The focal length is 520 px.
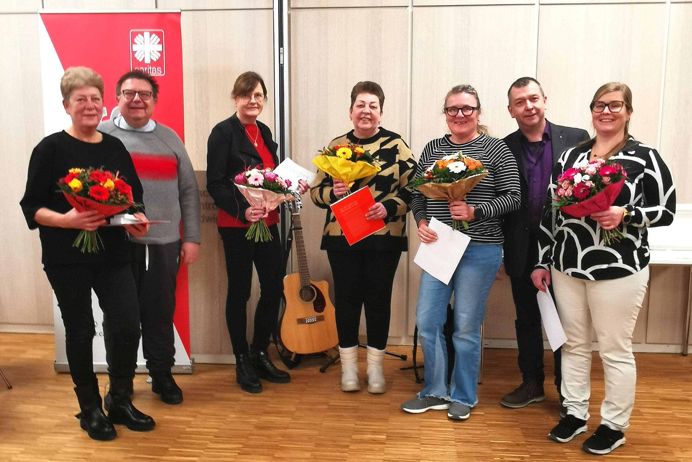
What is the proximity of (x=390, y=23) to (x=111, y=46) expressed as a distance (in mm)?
1907

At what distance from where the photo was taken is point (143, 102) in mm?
2812

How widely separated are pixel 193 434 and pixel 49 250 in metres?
1.14

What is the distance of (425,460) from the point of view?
2.38 meters

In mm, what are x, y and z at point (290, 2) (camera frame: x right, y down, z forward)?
(-411, -1689, 3840)

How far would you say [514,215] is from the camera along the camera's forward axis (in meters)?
2.73

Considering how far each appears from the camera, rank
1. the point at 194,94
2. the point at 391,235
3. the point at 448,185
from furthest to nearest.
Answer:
the point at 194,94, the point at 391,235, the point at 448,185

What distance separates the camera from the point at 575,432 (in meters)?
2.57

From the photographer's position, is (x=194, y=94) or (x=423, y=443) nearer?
(x=423, y=443)

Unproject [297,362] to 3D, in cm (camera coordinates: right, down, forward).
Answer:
(-33, 91, 360)

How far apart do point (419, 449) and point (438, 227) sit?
1086 millimetres

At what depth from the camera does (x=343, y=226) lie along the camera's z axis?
2832mm

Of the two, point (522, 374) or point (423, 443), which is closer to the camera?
point (423, 443)

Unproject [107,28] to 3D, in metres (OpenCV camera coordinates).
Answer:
(-1.47, -1.24, 3.20)

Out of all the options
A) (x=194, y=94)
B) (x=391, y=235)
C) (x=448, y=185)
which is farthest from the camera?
(x=194, y=94)

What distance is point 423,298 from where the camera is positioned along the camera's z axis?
9.13 feet

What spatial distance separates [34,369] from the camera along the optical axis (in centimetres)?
353

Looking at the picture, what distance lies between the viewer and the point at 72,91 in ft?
7.70

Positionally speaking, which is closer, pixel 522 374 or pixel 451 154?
pixel 451 154

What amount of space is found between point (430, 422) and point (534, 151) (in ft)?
5.14

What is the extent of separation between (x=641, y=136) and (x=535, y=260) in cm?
168

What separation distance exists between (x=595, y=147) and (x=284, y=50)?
2150mm

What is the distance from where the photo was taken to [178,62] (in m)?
3.22
